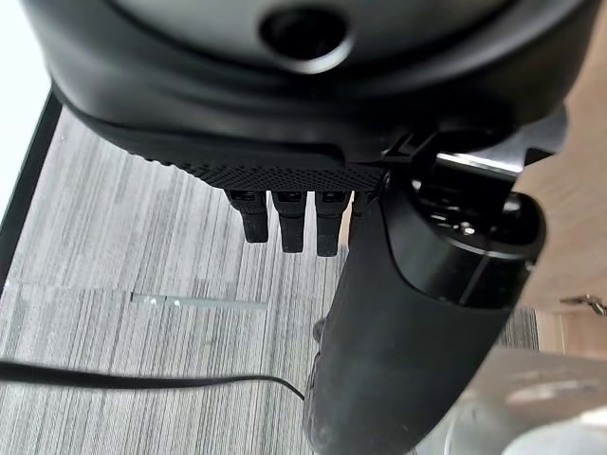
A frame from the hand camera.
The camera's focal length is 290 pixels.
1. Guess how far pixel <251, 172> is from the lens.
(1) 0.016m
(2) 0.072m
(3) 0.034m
2
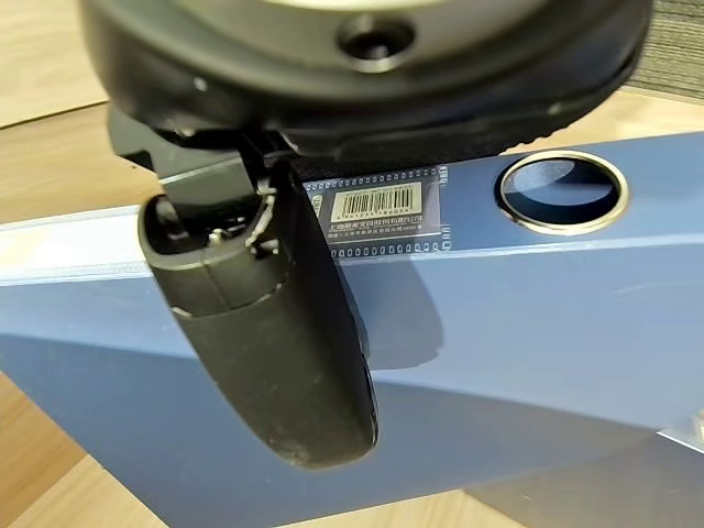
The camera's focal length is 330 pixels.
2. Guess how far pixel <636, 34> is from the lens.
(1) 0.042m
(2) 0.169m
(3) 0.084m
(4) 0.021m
1
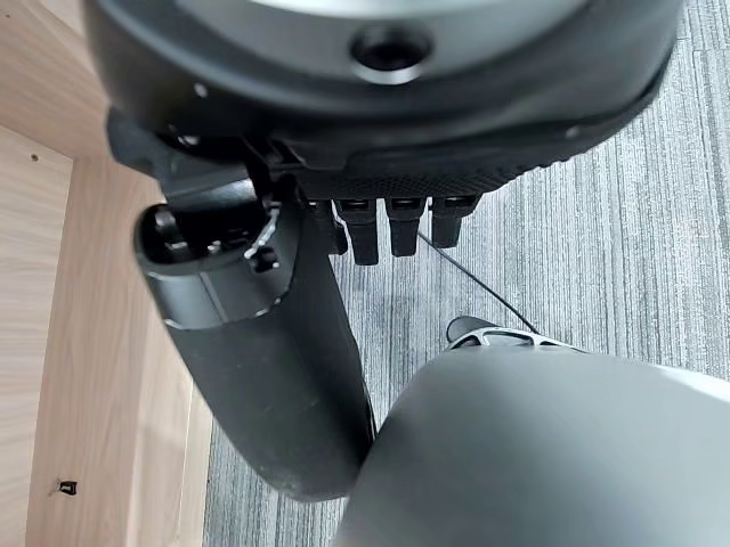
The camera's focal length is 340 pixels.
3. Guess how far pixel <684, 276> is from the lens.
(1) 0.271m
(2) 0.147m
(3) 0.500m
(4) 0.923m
3
